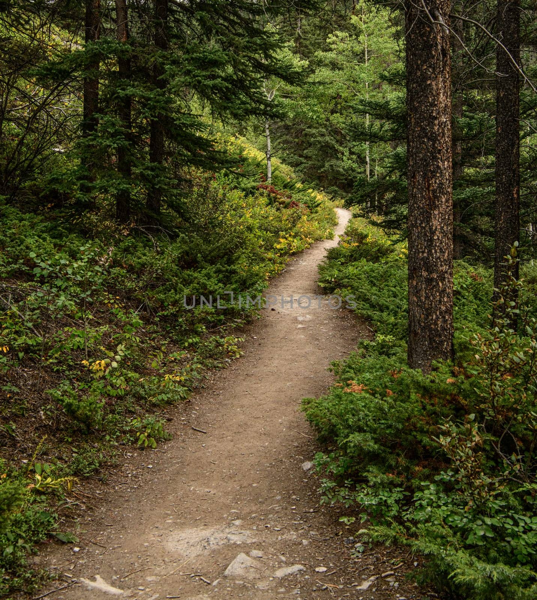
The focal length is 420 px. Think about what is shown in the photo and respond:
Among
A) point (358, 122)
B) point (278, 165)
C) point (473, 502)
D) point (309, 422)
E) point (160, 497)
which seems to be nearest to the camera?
point (473, 502)

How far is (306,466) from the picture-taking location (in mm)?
5113

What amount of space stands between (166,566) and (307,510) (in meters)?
1.47

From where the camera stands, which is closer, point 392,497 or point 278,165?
point 392,497

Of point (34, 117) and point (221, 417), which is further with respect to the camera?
point (34, 117)

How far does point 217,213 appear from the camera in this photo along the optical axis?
11656 mm

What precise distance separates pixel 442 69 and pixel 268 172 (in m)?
18.7

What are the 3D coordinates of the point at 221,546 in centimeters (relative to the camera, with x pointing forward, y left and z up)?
(376, 41, -219)

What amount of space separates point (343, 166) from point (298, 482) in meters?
28.8

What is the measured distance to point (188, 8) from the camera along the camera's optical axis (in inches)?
387

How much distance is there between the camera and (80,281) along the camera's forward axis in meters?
7.50

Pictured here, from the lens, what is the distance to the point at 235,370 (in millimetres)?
8219

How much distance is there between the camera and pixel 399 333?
8172 mm

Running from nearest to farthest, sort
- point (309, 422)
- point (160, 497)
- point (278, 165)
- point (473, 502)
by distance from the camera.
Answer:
point (473, 502)
point (160, 497)
point (309, 422)
point (278, 165)

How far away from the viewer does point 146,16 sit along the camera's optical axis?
998 centimetres

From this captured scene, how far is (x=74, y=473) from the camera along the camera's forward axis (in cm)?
464

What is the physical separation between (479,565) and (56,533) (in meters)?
3.37

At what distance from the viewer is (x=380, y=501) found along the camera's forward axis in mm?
3709

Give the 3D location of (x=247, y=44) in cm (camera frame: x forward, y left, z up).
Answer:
(881, 43, 532)

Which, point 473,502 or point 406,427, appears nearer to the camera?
point 473,502

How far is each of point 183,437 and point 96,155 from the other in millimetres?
5896

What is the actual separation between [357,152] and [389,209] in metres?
20.5

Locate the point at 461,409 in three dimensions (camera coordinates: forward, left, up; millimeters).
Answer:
(4070, -1858, -1055)
